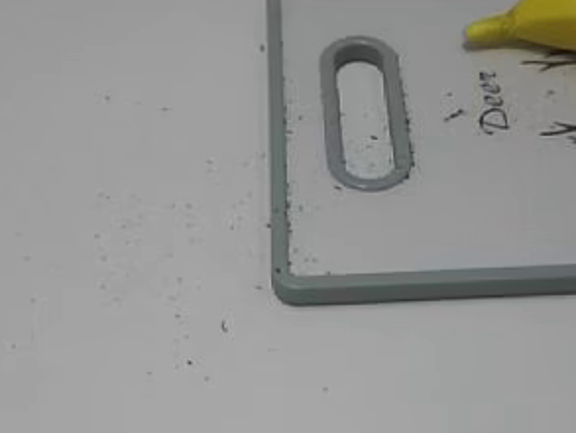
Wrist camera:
Query: Is the surface at column 109, row 355 set back farther from the camera than the surface at column 18, row 195? Return a boolean.
Result: False
Query: Give the depth of the surface at column 205, row 412 relative to the camera. I need it in centimetres. Use a full sentence.
Result: From the lens, the surface at column 205, row 412 is about 37.9 centimeters away.
Query: I'd like the distance from the camera to the surface at column 268, row 63. I need it in centimetres. Use a full sentence.
Result: The camera is separated from the surface at column 268, row 63 by 51.9 centimeters.
Query: How far are the surface at column 409, row 117 and the surface at column 205, row 412 from each other? I need it in centimetres. Use a full sentence.
Result: Going straight from the surface at column 409, row 117 to the surface at column 205, row 412 covers 18.5 centimeters.
